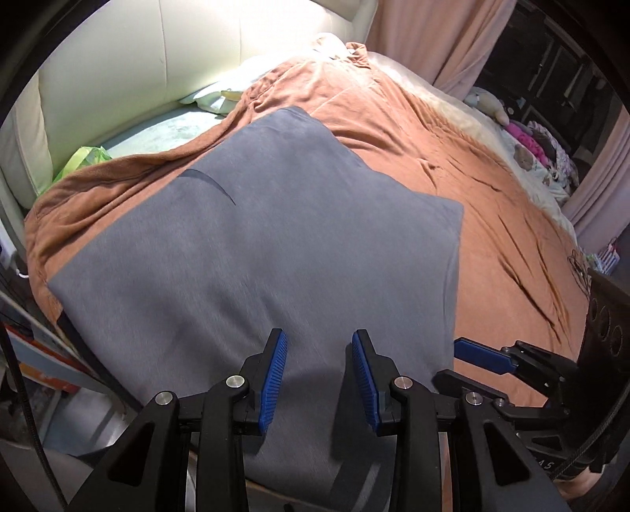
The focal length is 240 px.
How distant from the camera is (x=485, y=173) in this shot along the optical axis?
25.50 inches

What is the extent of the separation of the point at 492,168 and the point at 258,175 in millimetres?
910

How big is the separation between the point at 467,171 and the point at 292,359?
77.2 centimetres

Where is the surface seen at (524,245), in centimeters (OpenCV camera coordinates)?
(53.5, -7.1, 45.0)

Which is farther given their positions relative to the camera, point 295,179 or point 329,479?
point 295,179

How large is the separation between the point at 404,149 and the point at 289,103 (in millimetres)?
278

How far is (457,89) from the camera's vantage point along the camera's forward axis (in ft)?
2.918

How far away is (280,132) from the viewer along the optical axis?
0.231 metres

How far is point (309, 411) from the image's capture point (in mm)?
113

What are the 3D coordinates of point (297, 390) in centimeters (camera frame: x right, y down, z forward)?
(-1.0, 6.2, 11.6)

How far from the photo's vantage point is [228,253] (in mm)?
145

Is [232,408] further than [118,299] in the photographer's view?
No

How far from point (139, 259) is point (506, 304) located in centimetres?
43.5

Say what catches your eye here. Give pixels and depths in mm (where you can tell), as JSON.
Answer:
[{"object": "cream padded headboard", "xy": [158, 59]}, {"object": "grey garment", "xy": [276, 244], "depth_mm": 158}, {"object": "orange-brown blanket", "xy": [492, 221], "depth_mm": 450}, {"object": "green bag", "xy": [83, 160]}]

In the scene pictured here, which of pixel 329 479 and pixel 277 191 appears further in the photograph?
pixel 277 191

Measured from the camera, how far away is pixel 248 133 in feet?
0.724

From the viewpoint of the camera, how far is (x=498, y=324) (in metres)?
0.252

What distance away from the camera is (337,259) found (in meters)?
0.167
